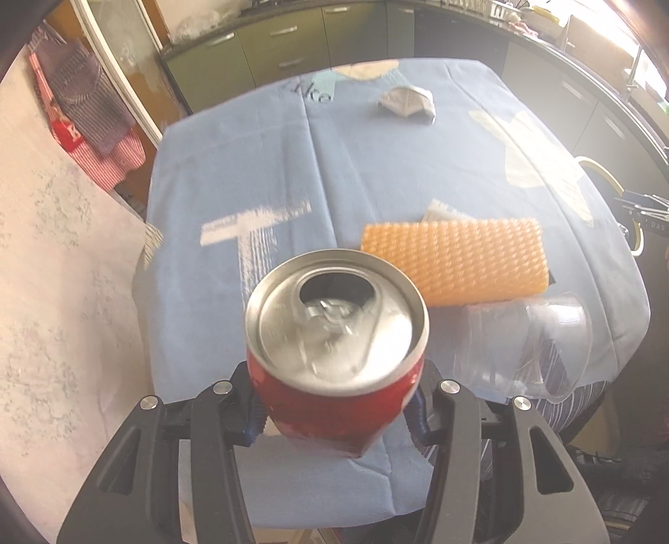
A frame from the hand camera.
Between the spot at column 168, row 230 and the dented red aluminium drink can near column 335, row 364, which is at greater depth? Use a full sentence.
As for the spot at column 168, row 230 and the dented red aluminium drink can near column 335, row 364, the farther away is the spot at column 168, row 230.
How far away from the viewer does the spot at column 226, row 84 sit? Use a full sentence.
From where the picture was taken, the spot at column 226, row 84 is about 1047 mm away.
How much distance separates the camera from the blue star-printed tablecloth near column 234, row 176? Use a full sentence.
In this image, the depth of the blue star-printed tablecloth near column 234, row 176 is roughly 267 mm.
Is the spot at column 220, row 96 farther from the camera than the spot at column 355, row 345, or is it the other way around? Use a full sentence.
As for the spot at column 220, row 96 and the spot at column 355, row 345, the farther away is the spot at column 220, row 96.
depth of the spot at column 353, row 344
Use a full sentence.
The range from the camera to the spot at column 353, row 344 is 69 mm.
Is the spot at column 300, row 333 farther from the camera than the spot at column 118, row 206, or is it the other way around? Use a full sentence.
When the spot at column 300, row 333 and the spot at column 118, row 206 are compared by camera distance, the farther is the spot at column 118, row 206.
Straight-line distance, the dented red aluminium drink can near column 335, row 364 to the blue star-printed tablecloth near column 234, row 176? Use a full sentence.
Measured in 3D, the distance from the dented red aluminium drink can near column 335, row 364 to the blue star-printed tablecloth near column 234, row 176 is 270 mm.
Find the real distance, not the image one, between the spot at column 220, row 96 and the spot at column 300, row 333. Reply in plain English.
Straight-line distance, the spot at column 220, row 96 to the spot at column 300, row 333: 1586 mm.
